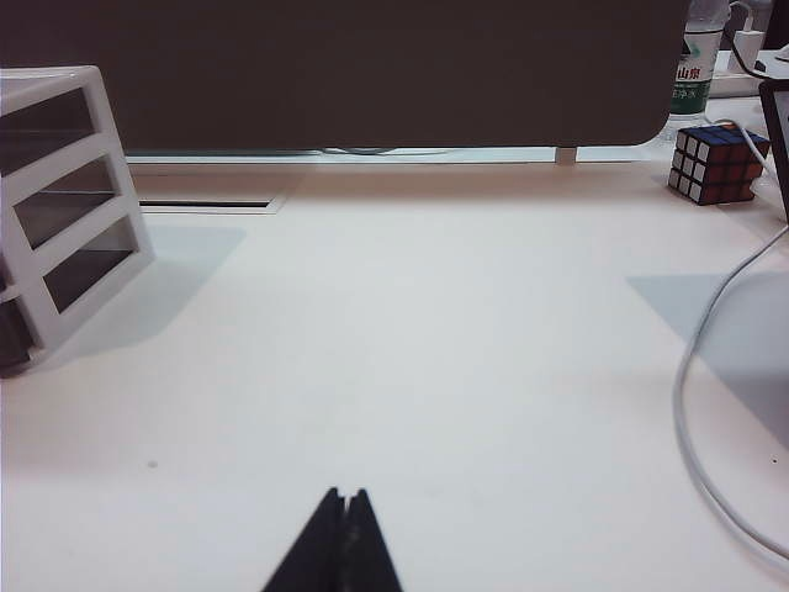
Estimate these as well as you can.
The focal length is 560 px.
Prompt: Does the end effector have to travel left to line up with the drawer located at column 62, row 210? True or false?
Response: true

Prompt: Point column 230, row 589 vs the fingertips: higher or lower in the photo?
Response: lower

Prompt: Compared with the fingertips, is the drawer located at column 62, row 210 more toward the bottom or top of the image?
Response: top

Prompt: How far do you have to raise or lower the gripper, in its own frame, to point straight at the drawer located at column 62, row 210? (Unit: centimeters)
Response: down by 8 cm

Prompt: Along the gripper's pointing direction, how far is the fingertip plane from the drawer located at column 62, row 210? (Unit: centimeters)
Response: about 31 cm

